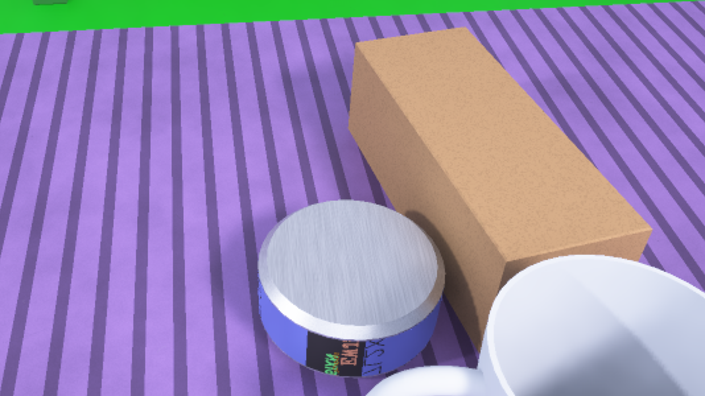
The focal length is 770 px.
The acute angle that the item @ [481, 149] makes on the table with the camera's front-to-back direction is 24°.
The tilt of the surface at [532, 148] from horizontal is 0°.
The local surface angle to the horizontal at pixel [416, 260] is 0°.
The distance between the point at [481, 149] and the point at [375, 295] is 4 inches.
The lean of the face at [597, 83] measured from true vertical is 90°.
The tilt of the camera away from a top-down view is 48°.
